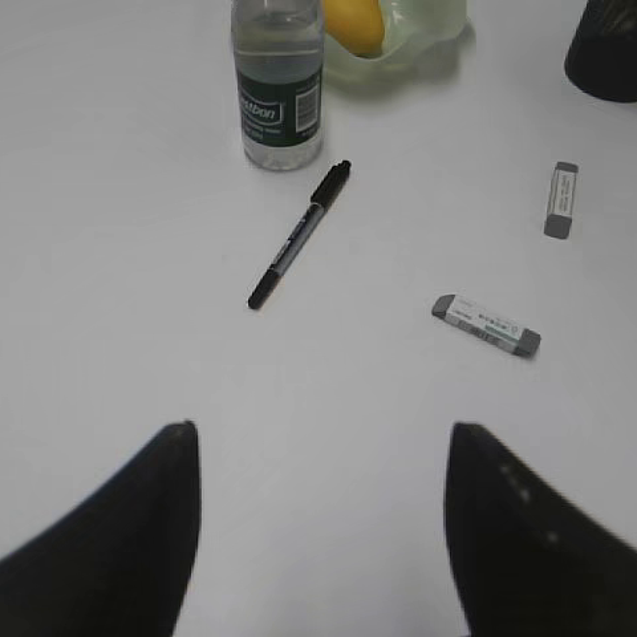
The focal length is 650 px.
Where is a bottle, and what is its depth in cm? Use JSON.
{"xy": [278, 33], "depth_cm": 39.4}
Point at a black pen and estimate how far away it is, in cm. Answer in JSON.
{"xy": [328, 189], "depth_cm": 45.7}
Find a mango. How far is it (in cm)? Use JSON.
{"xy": [352, 20], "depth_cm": 51.4}
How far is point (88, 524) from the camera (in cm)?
8.3
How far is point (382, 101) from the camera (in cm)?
52.5
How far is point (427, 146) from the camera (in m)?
0.496
